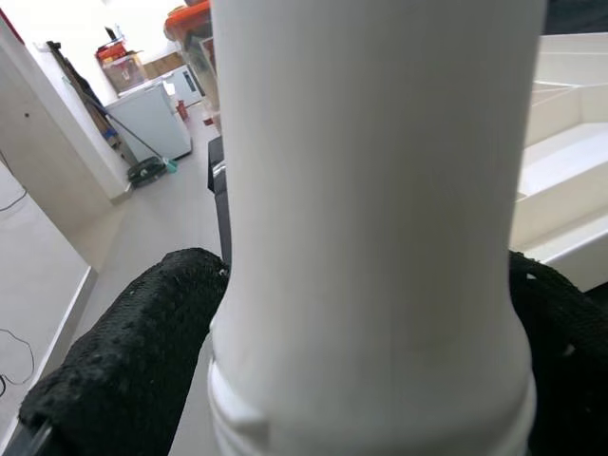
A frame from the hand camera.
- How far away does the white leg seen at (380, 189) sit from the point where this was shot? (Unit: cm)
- 5.7 centimetres
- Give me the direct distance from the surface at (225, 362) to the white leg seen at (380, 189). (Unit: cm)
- 3.9 centimetres
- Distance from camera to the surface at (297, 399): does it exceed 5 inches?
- no
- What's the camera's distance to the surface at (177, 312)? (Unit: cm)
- 7.2 centimetres
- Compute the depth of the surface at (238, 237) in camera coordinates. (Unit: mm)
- 66 millimetres
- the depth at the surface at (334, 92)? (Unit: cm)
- 5.6 centimetres
